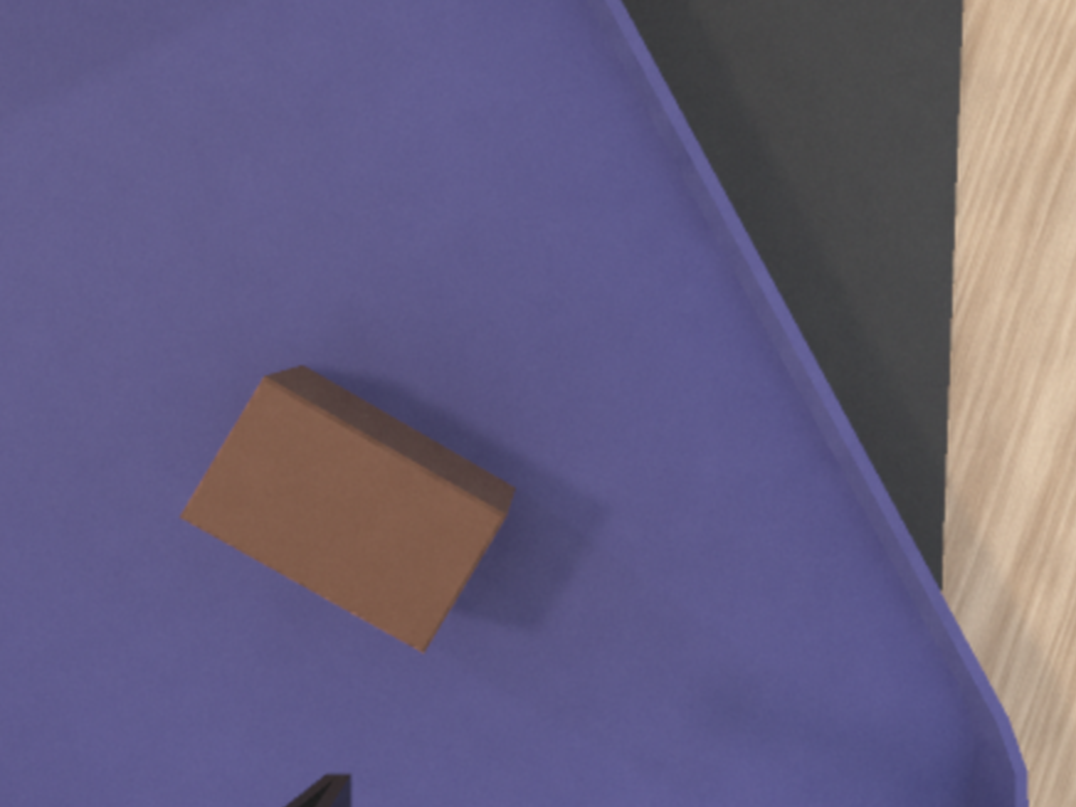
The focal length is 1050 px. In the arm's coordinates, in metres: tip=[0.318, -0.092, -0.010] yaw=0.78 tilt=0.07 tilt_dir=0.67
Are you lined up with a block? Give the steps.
Block: pixel (351, 504)
Spot straight below the gripper: (673, 614)
Error right in the picture ~ -0.057 m
Error up in the picture ~ 0.029 m
Picture right, in the arm's axes = (cos(yaw), sin(yaw)) = (cos(0.78), sin(0.78)) = (0.711, 0.703)
Picture up, in the arm's axes = (-sin(yaw), cos(yaw)) = (-0.703, 0.711)
Move = error right * picture right + error up * picture up = -0.057 * (0.711, 0.703) + 0.029 * (-0.703, 0.711) = (-0.061, -0.019) m
Target = tip + move = (0.318, -0.092) + (-0.061, -0.019) = (0.257, -0.111) m
Length of the move = sqrt((-0.061)**2 + (-0.019)**2) = 0.064 m
Lined up (within 0.02 m)? 0.064 >= 0.02, so no
